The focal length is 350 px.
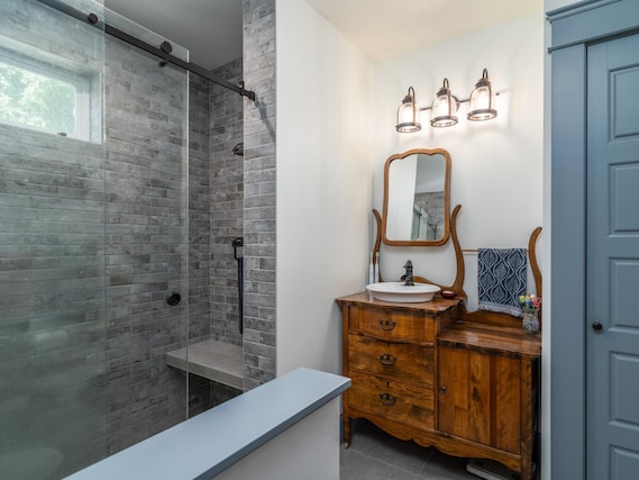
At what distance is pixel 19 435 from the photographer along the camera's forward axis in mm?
1525

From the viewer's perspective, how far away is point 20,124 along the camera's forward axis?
1522 mm

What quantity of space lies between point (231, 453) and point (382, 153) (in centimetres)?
263

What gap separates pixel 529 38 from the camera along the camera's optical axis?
91.1 inches

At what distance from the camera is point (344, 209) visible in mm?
2612

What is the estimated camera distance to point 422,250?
8.91 feet

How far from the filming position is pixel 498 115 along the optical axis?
242cm

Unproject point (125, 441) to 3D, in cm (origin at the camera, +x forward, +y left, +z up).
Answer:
(208, 114, -118)

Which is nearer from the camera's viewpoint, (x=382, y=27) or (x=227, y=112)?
(x=382, y=27)

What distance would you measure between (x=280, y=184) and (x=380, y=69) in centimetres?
160

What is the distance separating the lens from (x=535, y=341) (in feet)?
6.54

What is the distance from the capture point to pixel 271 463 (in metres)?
0.80

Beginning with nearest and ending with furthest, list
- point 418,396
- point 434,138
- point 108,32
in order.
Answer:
point 108,32, point 418,396, point 434,138

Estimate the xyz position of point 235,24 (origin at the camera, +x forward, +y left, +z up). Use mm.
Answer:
(2523, 599, 1535)

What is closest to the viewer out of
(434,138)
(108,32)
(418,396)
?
(108,32)

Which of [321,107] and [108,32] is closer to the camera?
[108,32]

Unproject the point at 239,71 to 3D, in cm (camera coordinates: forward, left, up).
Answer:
(301, 68, 143)

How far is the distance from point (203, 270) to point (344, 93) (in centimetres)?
184

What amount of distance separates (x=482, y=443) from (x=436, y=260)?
3.96ft

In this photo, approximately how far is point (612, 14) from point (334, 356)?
240 cm

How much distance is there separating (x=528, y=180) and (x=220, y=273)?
2.43 meters

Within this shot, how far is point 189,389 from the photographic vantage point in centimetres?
283

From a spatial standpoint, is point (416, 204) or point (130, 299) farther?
point (416, 204)
